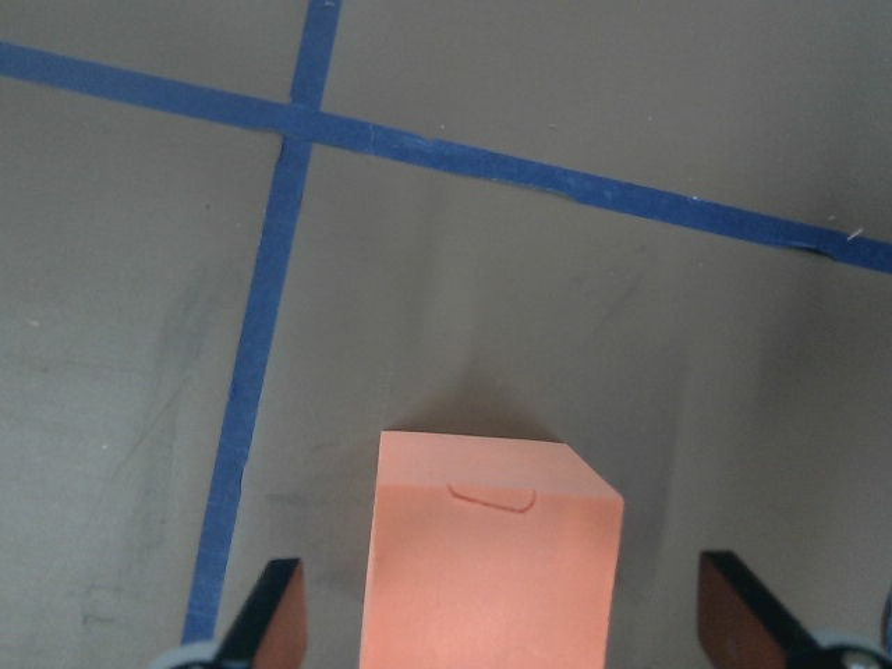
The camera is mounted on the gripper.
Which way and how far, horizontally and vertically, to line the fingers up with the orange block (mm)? left 1 millimetre / up 7 millimetres
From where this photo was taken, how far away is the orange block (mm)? 155 millimetres
